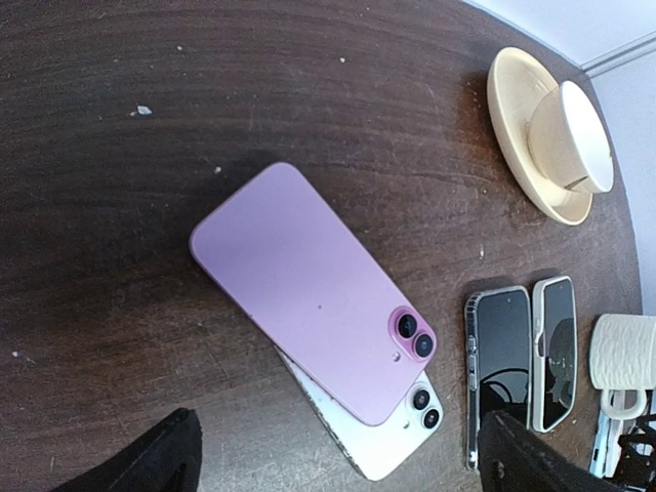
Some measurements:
Input: Would you need to add to the black phone at (497, 315)'s x-coordinate to reach the centre's x?
Output: No.
Input: Which direction, left or right, would you tug the tan saucer at (518, 81) to get it farther from the middle of the image?
Output: Right.
